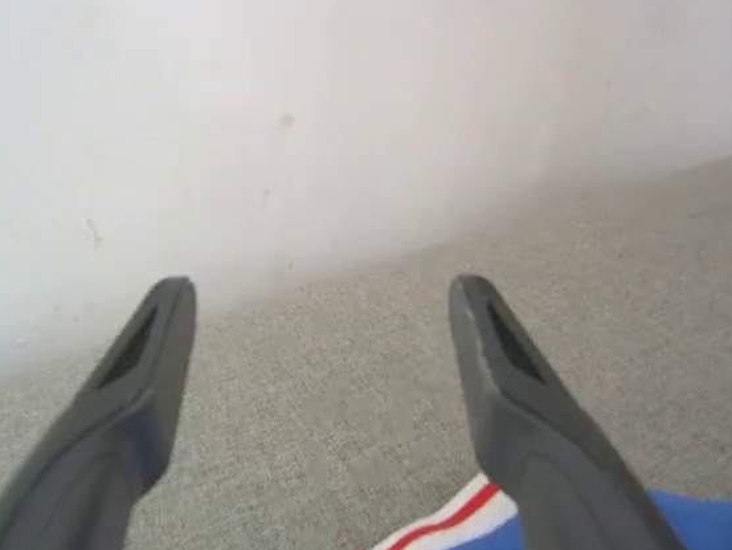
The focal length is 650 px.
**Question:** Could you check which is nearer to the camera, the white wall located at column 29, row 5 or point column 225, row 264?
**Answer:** The white wall located at column 29, row 5 is the nearer one.

